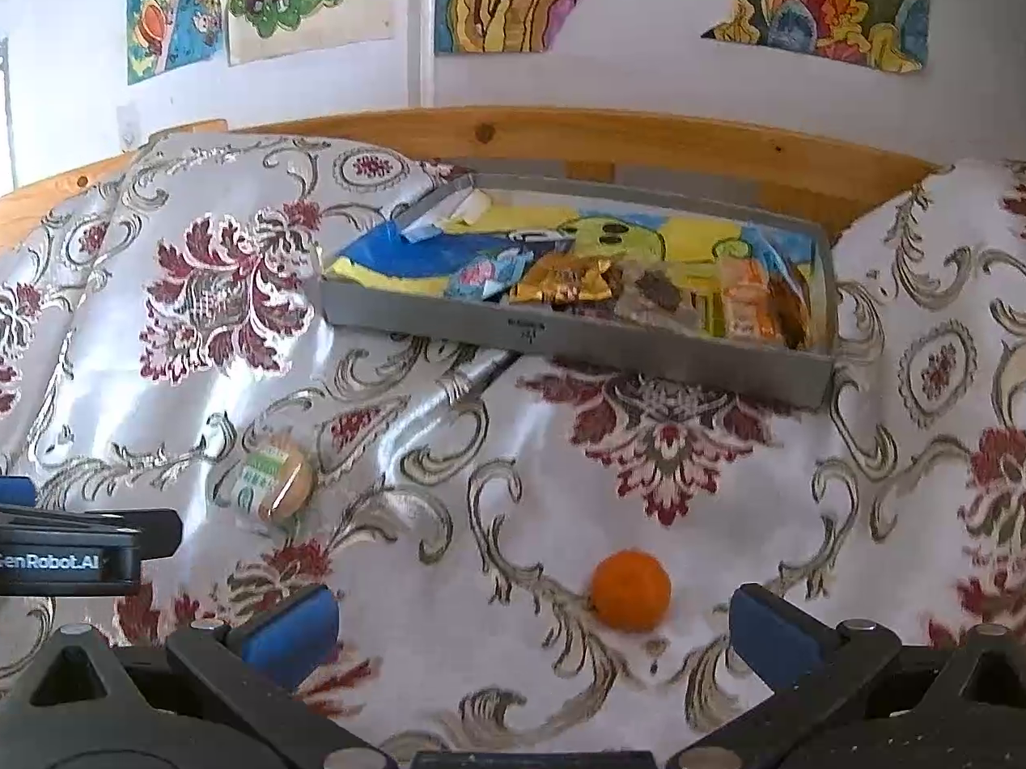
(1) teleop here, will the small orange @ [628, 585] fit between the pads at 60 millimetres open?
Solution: Yes.
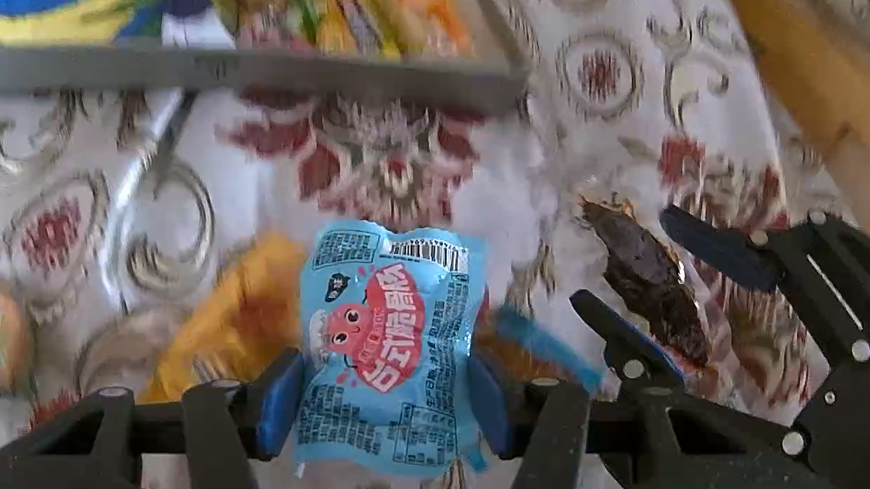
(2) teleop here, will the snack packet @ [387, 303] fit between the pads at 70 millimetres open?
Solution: Yes.
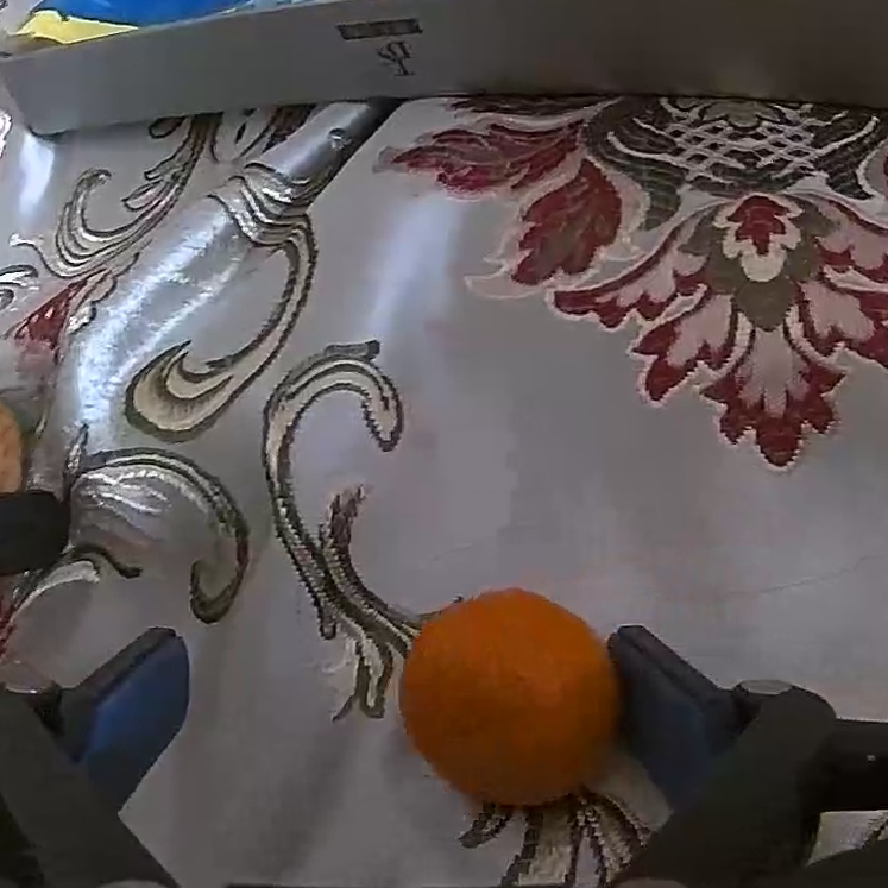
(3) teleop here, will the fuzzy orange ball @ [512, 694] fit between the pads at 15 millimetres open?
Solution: No.
